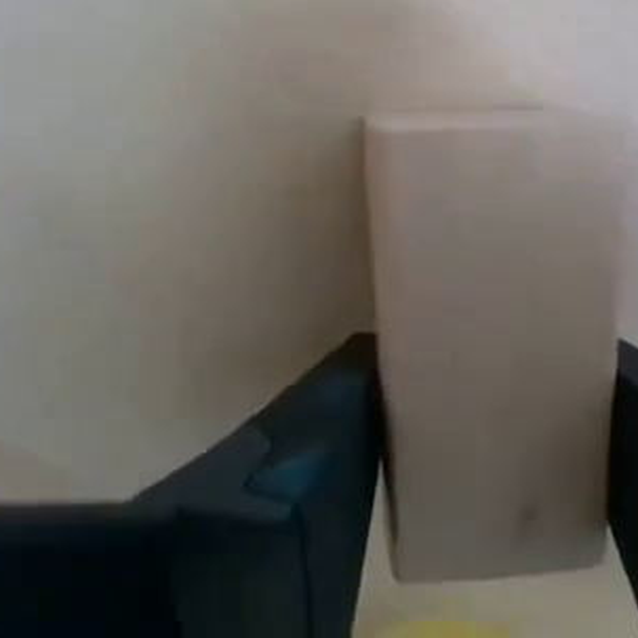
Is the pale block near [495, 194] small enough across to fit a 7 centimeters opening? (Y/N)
Y.
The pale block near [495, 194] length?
Approximately 6.1 centimeters.
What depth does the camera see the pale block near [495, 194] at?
Approximately 7.9 centimeters.
